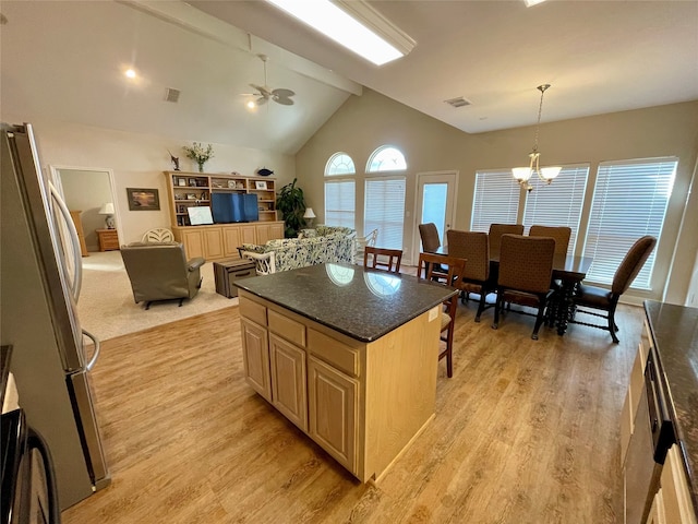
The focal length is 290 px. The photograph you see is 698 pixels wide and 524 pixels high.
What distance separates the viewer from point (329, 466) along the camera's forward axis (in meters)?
1.63

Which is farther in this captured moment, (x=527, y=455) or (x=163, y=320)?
(x=163, y=320)

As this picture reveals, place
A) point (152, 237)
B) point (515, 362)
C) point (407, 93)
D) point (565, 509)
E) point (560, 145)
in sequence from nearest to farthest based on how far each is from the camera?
1. point (565, 509)
2. point (515, 362)
3. point (407, 93)
4. point (560, 145)
5. point (152, 237)

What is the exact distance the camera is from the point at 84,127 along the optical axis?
5516 millimetres

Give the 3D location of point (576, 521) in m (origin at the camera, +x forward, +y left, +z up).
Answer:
(1.36, -1.08, -1.23)

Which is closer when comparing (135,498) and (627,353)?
(135,498)

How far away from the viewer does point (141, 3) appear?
3.58 meters

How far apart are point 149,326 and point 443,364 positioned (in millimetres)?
3296

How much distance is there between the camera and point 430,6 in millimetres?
1879

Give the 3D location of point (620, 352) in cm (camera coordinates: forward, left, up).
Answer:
(287, -272, -90)

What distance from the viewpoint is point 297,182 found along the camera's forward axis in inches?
347

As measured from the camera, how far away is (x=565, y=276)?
3.03 meters

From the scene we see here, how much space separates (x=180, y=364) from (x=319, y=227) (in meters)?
4.17

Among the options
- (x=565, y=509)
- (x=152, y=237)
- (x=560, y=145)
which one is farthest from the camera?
(x=152, y=237)

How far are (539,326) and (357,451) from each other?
2670 millimetres

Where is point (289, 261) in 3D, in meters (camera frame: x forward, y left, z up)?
(4.33, 0.90, 0.01)

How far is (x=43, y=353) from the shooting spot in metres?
1.26

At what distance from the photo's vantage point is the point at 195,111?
19.6ft

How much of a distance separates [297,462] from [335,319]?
3.08ft

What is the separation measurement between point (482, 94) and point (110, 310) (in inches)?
214

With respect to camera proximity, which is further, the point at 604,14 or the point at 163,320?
the point at 163,320

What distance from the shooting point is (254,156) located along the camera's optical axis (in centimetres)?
792

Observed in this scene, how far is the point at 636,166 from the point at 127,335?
6.88 metres
